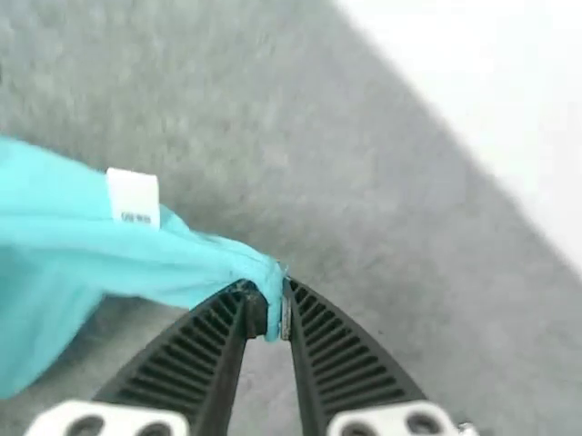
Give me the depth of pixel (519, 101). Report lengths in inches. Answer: 14.8 inches.
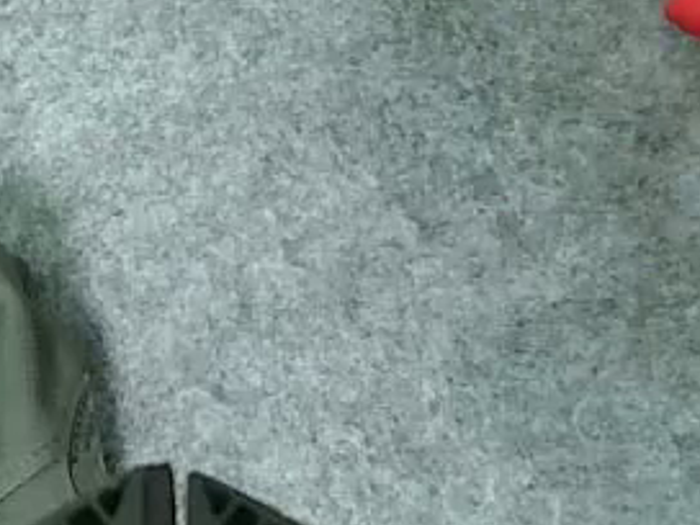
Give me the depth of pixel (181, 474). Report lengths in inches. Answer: 10.9 inches.
